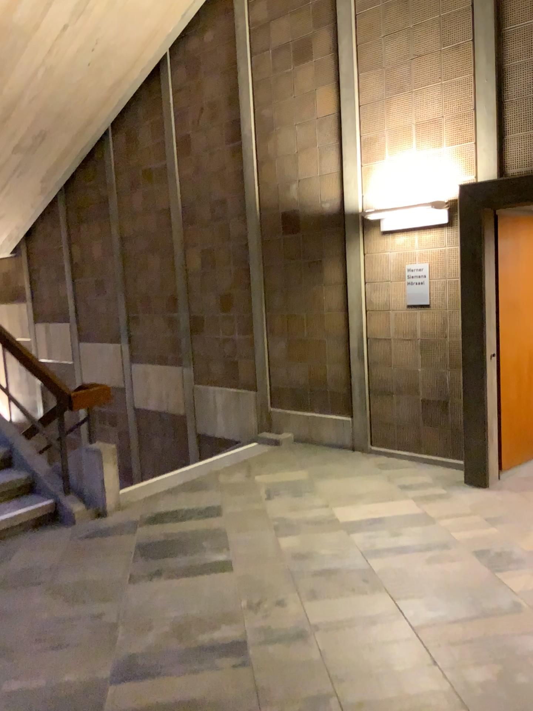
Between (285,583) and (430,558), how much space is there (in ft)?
2.78

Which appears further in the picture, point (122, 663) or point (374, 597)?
point (374, 597)

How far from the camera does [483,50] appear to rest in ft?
14.4

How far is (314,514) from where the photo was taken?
4.09 meters

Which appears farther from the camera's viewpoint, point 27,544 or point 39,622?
point 27,544

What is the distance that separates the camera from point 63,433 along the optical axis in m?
4.38

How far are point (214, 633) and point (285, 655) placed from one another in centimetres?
38

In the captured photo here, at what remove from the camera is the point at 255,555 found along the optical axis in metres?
3.51

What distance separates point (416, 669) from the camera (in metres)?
2.41

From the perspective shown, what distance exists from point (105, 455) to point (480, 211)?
10.8 ft

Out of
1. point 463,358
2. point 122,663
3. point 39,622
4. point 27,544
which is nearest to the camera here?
point 122,663

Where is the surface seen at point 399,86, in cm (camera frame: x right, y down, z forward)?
(111, -215, 486)

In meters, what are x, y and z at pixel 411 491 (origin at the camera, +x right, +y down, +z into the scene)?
(1.08, 1.07, 4.40)

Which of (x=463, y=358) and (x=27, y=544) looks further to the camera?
(x=463, y=358)

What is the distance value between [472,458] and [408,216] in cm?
203

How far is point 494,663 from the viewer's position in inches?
95.9

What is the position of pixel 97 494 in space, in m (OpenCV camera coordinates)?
(-1.23, 1.08, 4.33)

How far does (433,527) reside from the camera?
12.3ft

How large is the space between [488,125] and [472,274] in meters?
1.13

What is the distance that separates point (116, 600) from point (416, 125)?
4.10 meters

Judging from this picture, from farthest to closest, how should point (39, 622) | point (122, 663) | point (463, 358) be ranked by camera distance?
point (463, 358), point (39, 622), point (122, 663)

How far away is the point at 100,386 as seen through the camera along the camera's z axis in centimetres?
448

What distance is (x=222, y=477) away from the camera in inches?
195
